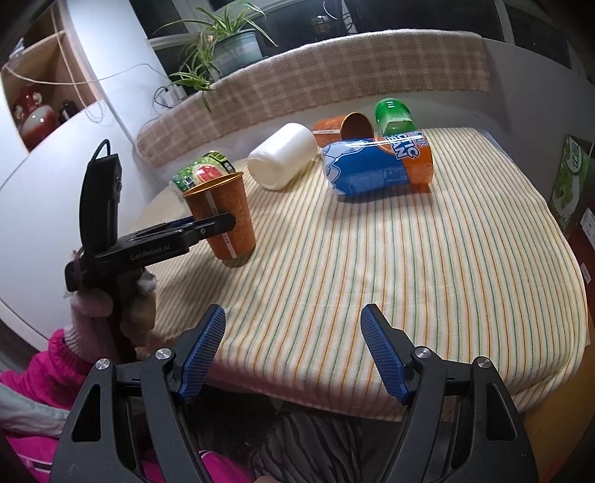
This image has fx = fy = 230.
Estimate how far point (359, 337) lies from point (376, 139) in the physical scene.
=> around 20.2 cm
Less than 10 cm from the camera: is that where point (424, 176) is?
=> no
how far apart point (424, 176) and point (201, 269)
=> around 28.8 cm
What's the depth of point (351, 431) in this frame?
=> around 20.8 cm
